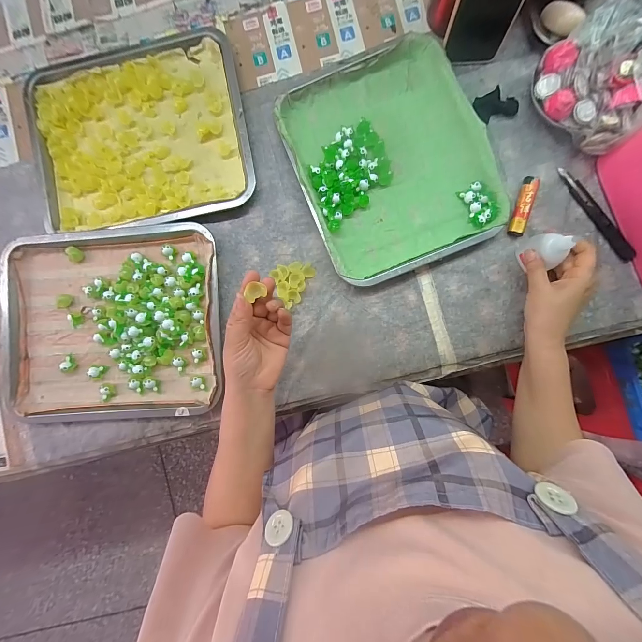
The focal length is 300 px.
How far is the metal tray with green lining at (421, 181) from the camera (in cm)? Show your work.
Edges: (356, 56), (441, 259)
Actual span parallel to the image plane ≈ 30.2 cm
Apparent span = √((441 - 356)² + (259 - 56)²) = 220 px
Distance = focal length × actual span / apparent span = 300 × 30.2 / 220 = 41.2 cm
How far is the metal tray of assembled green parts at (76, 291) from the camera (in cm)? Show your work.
Edges: (0, 328), (220, 328)
Actual span parallel to the image plane ≈ 31.1 cm
Apparent span = 220 - 0 = 220 px
Distance = focal length × actual span / apparent span = 300 × 31.1 / 220 = 42.4 cm
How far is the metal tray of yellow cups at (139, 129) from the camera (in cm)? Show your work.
Edges: (36, 154), (243, 110)
Actual span parallel to the image plane ≈ 30.8 cm
Apparent span = √((243 - 36)² + (154 - 110)²) = 212 px
Distance = focal length × actual span / apparent span = 300 × 30.8 / 212 = 43.6 cm
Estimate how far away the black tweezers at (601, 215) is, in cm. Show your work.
Edges: (561, 168), (631, 261)
Actual span parallel to the image plane ≈ 15.6 cm
Apparent span = √((631 - 561)² + (261 - 168)²) = 116 px
Distance = focal length × actual span / apparent span = 300 × 15.6 / 116 = 40.3 cm
